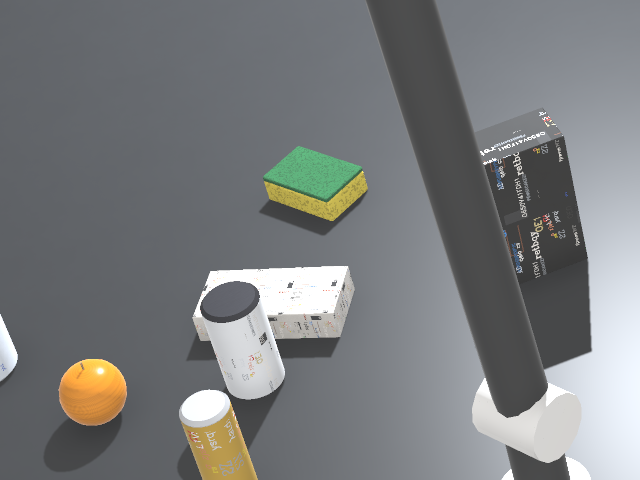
1. i need the depth for the sponge at x=315, y=183
Give it in feet. Spell it out.
Eight feet.
2. What's the camera's distance to the can at x=242, y=340 (feet)? Spell it out.
Seven feet.
3. Tell me how far it is between the sponge at x=315, y=183 and the can at x=242, y=340. Give it in feet. Spell it out.
One foot.
4. depth from camera for the box at x=293, y=299
Give it in feet. Spell it out.
Eight feet.
